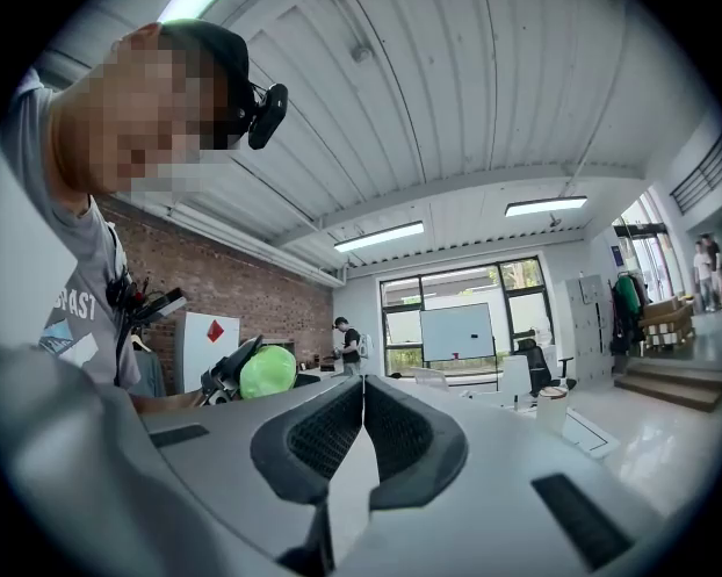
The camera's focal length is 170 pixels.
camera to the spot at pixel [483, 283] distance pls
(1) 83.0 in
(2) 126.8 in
2

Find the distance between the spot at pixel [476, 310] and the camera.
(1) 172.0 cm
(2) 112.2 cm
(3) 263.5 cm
3

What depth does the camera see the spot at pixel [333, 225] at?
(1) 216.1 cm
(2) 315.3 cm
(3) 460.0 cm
1

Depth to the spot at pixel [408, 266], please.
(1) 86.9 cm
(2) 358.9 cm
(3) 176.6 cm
2

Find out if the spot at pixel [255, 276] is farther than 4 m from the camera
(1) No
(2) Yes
1

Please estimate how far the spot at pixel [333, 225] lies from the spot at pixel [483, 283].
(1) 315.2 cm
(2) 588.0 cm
1

